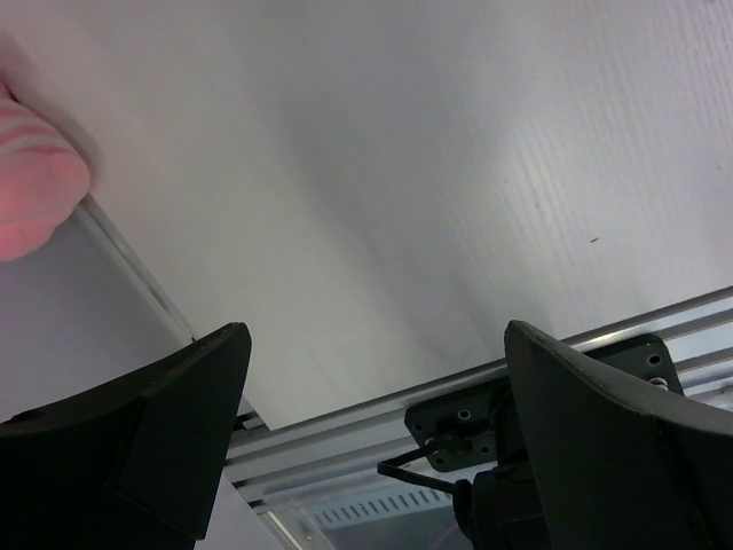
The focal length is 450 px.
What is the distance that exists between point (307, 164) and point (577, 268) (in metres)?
0.190

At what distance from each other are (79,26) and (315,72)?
0.504 ft

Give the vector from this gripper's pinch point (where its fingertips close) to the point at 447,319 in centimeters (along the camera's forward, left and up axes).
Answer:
(17.8, -5.4, -1.2)

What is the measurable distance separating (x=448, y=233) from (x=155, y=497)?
0.789ft

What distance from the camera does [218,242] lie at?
0.331 meters

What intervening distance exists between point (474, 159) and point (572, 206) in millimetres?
67

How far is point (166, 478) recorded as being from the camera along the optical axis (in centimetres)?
9.2

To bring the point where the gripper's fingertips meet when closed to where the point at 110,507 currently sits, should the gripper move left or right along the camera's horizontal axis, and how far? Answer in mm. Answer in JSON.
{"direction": "left", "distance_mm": 44}

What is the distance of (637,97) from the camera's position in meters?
0.243

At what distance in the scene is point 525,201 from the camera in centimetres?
27.9

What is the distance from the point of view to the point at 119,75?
0.941 feet

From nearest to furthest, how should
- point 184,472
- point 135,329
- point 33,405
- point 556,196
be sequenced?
point 184,472
point 556,196
point 33,405
point 135,329

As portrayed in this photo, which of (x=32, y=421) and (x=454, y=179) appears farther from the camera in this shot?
(x=454, y=179)

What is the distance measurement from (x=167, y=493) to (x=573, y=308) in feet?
0.919

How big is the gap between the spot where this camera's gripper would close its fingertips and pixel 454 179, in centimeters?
16.2

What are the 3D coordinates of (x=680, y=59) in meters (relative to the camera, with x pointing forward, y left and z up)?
(0.232, -0.162, 0.114)

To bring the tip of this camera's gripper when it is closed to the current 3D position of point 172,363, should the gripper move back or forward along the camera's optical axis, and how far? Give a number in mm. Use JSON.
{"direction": "back", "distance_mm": 45}

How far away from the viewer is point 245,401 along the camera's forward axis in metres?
0.416

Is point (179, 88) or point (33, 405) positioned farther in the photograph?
point (33, 405)

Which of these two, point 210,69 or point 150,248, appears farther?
point 150,248

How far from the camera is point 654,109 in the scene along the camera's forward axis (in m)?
0.244

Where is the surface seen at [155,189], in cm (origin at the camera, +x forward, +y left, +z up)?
(32.0, 15.6, 6.2)

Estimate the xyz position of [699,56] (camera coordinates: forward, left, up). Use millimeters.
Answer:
(230, -170, 114)

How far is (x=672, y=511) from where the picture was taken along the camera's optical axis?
6.5 centimetres

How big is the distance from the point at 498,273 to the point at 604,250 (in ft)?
0.220

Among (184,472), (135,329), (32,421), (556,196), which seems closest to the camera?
(32,421)

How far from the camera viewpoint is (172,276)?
13.85 inches
